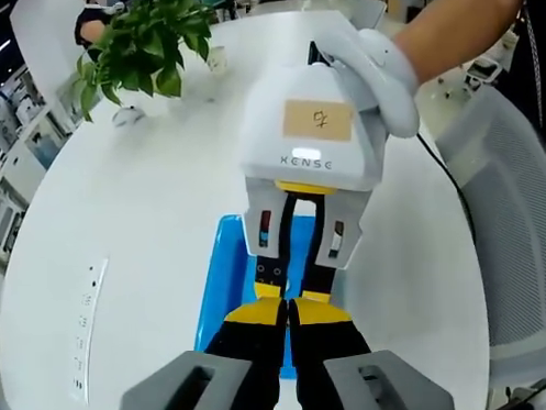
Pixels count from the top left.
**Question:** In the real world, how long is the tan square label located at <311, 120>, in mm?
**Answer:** 25

